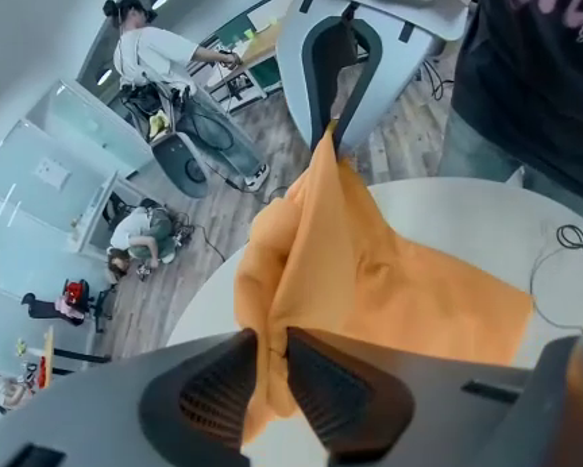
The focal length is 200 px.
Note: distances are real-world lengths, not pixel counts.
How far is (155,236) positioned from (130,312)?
985 mm

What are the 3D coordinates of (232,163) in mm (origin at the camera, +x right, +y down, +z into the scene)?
(-441, -534, 1451)

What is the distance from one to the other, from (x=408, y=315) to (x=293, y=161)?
1482 millimetres

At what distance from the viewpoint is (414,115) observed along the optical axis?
49.56 inches

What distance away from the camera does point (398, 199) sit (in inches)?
11.49

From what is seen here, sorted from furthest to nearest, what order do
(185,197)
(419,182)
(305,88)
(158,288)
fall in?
(185,197) → (158,288) → (419,182) → (305,88)

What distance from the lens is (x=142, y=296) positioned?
1.75m

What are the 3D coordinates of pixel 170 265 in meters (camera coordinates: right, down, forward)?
(-1.140, 0.311, 1.710)

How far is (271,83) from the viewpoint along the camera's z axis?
2.19 metres

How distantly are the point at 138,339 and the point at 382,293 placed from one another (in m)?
2.27

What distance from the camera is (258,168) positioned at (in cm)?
155.6

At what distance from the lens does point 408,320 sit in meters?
0.22

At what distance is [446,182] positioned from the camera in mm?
266

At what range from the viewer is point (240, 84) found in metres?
2.40

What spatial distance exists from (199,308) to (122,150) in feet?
14.09

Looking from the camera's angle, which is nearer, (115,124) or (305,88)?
(305,88)

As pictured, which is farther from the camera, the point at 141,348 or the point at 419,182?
the point at 141,348

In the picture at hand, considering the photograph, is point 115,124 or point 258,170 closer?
point 258,170

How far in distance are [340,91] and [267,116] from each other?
0.81 m

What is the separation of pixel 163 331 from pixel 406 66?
6.466 ft

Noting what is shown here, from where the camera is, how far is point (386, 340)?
216mm

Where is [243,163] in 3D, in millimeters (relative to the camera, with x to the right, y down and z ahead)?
(-361, -536, 1472)

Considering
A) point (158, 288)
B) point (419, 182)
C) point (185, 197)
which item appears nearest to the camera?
point (419, 182)
